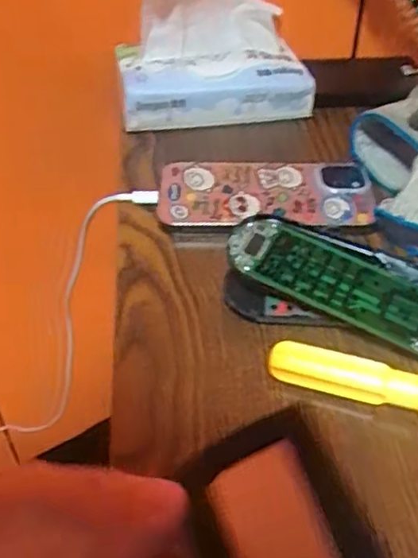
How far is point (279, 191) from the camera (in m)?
0.40
